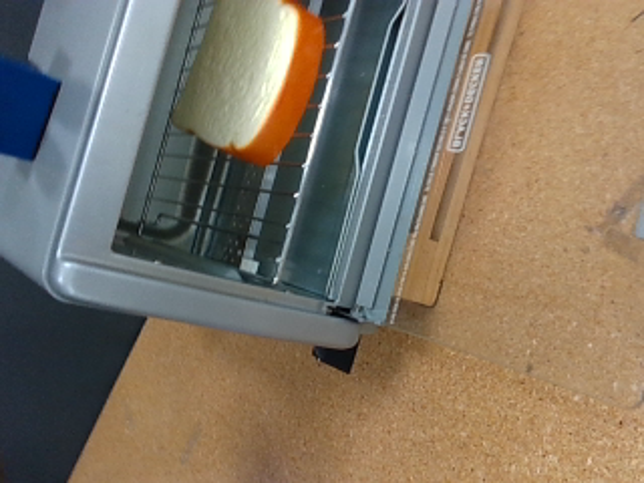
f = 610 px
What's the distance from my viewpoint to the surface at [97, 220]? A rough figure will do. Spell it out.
Thirty-one centimetres
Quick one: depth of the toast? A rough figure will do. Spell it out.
Thirty-eight centimetres
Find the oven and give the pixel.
[222, 272]
